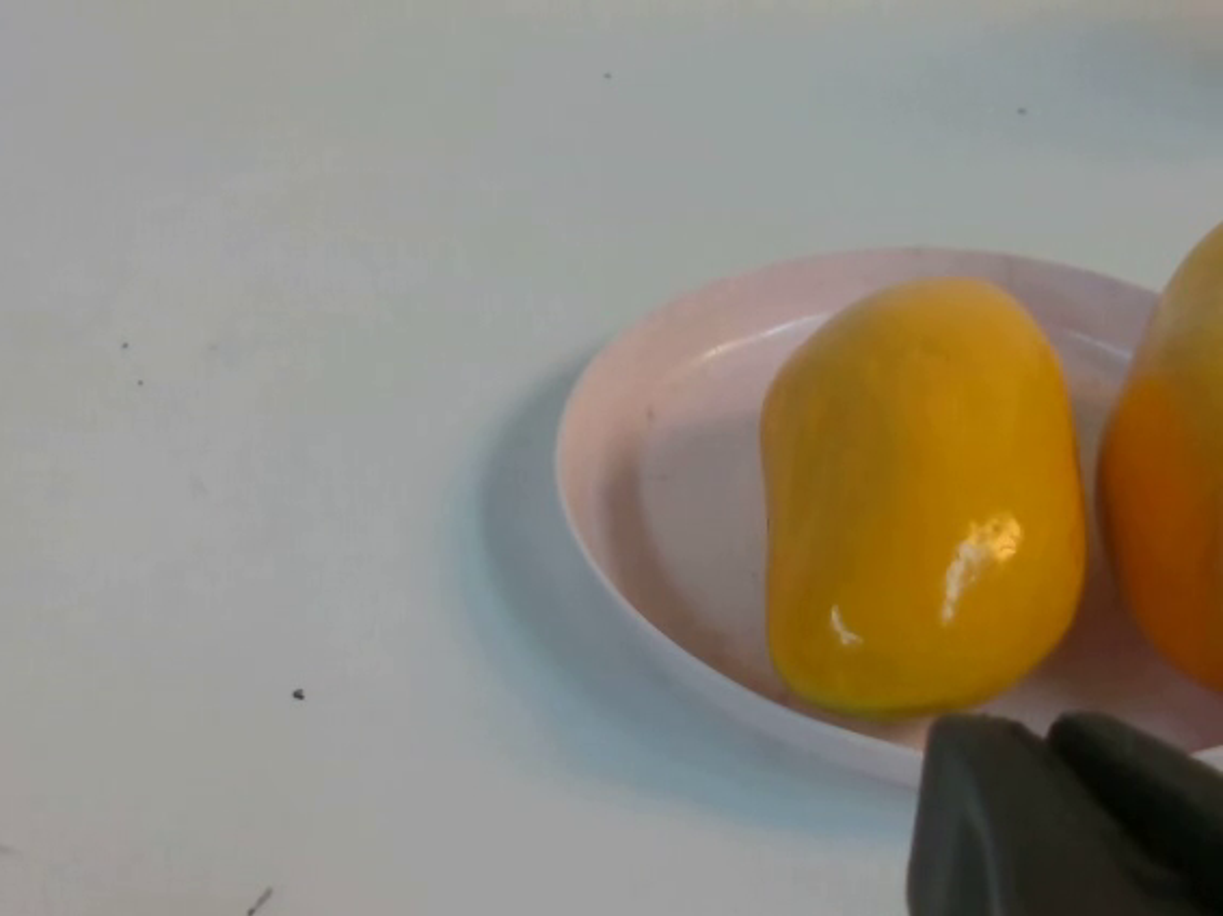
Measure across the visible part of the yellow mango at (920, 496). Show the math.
Real span: about 6.1 cm
Endpoints: (767, 502), (1080, 491)
Span in pixels = sqrt((1080 - 767)^2 + (502 - 491)^2) = 313 px
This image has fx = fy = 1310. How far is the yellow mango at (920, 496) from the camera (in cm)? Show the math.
Distance = focal length * real span / span in pixels = 1310 * 6.1 / 313 = 25.5 cm
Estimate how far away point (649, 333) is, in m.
0.359
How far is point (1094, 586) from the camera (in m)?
0.290
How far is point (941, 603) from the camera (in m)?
0.238
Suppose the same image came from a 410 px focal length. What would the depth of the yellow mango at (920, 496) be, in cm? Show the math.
Distance = focal length * real span / span in pixels = 410 * 6.1 / 313 = 8.0 cm
